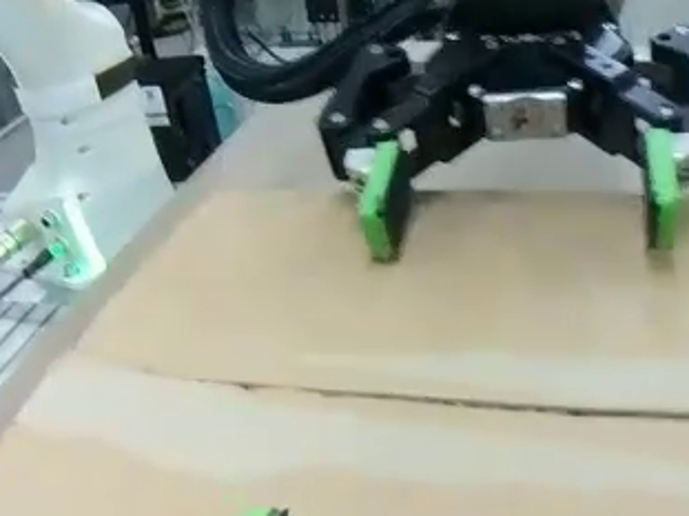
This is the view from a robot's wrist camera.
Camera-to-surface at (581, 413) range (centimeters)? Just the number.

19.7

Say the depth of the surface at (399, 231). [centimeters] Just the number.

27.7

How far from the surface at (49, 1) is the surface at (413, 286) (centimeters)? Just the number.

51.4

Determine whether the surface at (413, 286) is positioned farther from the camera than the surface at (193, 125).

no

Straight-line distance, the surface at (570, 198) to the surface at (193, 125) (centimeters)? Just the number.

207.2

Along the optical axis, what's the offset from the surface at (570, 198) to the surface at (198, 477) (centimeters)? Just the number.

-9.4

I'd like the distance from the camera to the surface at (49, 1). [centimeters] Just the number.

62.6

